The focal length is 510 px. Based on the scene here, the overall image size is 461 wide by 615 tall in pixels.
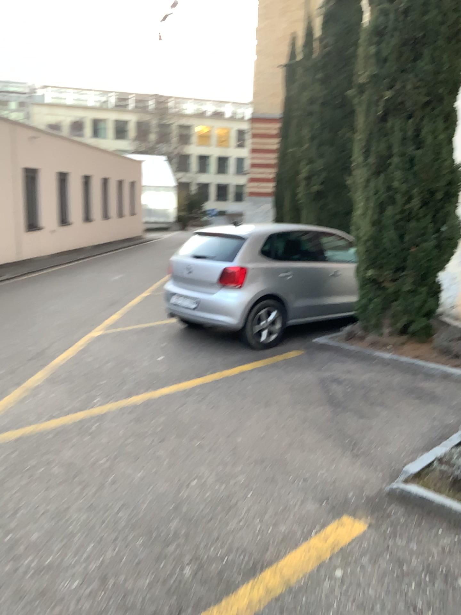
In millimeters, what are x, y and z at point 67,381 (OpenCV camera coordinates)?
(-1541, 771, 4875)

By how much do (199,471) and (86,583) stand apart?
1.10 meters

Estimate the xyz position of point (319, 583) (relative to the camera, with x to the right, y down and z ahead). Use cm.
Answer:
(39, 124, 225)

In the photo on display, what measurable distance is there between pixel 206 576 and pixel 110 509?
755 millimetres

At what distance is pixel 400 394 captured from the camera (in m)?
4.75

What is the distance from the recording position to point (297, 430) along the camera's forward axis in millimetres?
3873

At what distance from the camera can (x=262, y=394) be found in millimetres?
4691

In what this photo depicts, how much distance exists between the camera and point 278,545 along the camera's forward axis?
2.46 meters

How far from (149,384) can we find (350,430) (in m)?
1.97

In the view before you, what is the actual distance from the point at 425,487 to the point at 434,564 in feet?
1.93

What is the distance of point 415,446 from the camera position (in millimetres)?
3578

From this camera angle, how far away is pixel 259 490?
2996mm

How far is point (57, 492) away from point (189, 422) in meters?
1.24

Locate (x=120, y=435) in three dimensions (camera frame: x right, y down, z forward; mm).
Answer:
(-791, 968, 3711)

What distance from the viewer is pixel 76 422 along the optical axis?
3.93m

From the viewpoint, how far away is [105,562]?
2.35 m

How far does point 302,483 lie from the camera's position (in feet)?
10.1
